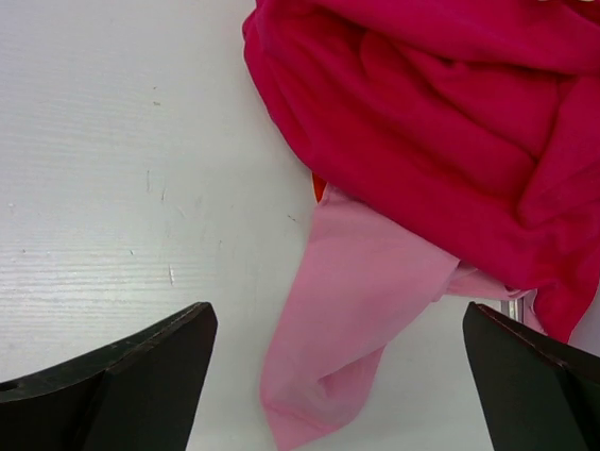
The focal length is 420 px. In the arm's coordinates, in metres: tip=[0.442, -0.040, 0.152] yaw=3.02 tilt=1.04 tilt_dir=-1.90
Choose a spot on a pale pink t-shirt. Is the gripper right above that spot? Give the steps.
Pale pink t-shirt: pixel (340, 319)
Spot straight below the gripper: (268, 314)
Offset right in the picture ≈ 0.042 m
Offset up in the picture ≈ -0.003 m
Picture right, in the arm's axes = (cos(yaw), sin(yaw)) = (cos(3.02), sin(3.02)) = (-0.993, 0.121)
Picture up, in the arm's axes = (-sin(yaw), cos(yaw)) = (-0.121, -0.993)
Move = offset right × picture right + offset up × picture up = 0.042 × (-0.993, 0.121) + (-0.003) × (-0.121, -0.993) = (-0.041, 0.008) m
Target = tip + move = (0.442, -0.040) + (-0.041, 0.008) = (0.401, -0.032) m
Distance to move = √((-0.041)² + 0.008²) = 0.042 m
Lined up (within 0.02 m)? 0.042 ≥ 0.02, so no
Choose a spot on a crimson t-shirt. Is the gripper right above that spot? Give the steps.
Crimson t-shirt: pixel (467, 117)
Spot straight below the gripper: (268, 314)
Offset right in the picture ≈ 0.115 m
Offset up in the picture ≈ 0.127 m
Picture right, in the arm's axes = (cos(yaw), sin(yaw)) = (cos(3.02), sin(3.02)) = (-0.993, 0.121)
Picture up, in the arm's axes = (-sin(yaw), cos(yaw)) = (-0.121, -0.993)
Move = offset right × picture right + offset up × picture up = 0.115 × (-0.993, 0.121) + 0.127 × (-0.121, -0.993) = (-0.130, -0.112) m
Target = tip + move = (0.442, -0.040) + (-0.130, -0.112) = (0.312, -0.152) m
Distance to move = √((-0.130)² + (-0.112)²) = 0.172 m
Lined up (within 0.02 m)? 0.172 ≥ 0.02, so no
